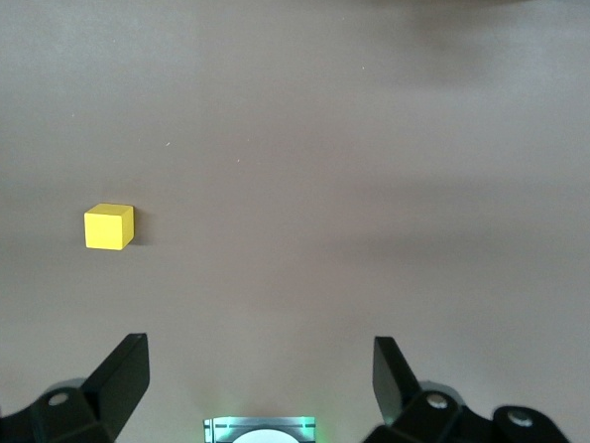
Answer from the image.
Q1. so is the yellow block at (x=107, y=221) left of the tool tip or what
A1. Yes

Q2. Along the gripper's pointing direction, how far is the fingertip plane from the yellow block at (x=107, y=221)? Give it in mm. Roughly is fine.
A2. 347

